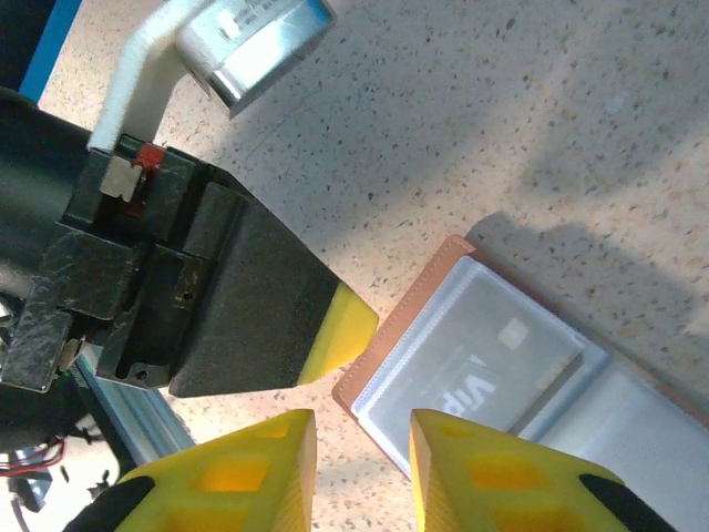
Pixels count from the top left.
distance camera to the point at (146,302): 0.119 m.
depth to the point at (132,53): 0.112 m.
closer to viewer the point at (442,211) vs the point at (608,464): The point at (608,464).
